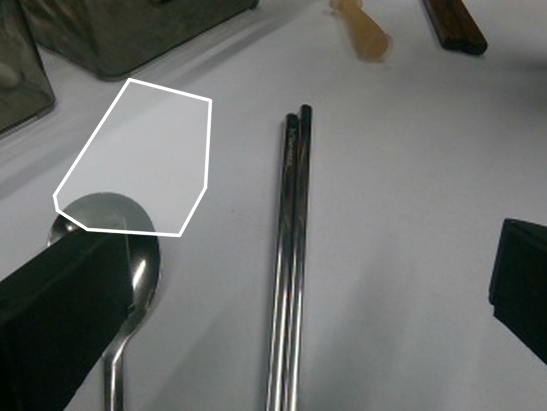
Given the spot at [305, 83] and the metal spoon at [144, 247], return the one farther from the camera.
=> The spot at [305, 83] is further away.
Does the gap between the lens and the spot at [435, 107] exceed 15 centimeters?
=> yes
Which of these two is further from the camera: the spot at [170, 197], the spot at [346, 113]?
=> It's the spot at [346, 113].
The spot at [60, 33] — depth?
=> The spot at [60, 33] sits about 19.8 centimeters away.
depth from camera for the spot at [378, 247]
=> Roughly 15.9 centimeters from the viewpoint.
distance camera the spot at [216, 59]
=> It's 23.4 centimeters away.
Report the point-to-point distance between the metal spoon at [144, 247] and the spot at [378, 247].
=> I'd say 9.5 centimeters.
